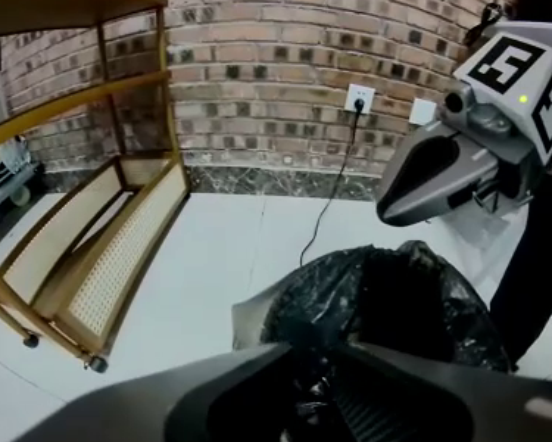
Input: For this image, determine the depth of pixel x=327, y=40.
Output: 56.9 centimeters.
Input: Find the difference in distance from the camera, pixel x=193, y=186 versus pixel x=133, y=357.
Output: 49.4 centimeters.
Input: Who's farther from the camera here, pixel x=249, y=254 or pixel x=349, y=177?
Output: Pixel x=349, y=177.
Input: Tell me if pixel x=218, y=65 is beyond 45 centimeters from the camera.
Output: Yes.
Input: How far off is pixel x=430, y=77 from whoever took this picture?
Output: 57.9 centimeters.
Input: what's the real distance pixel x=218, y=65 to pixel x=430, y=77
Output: 70.0 centimeters.
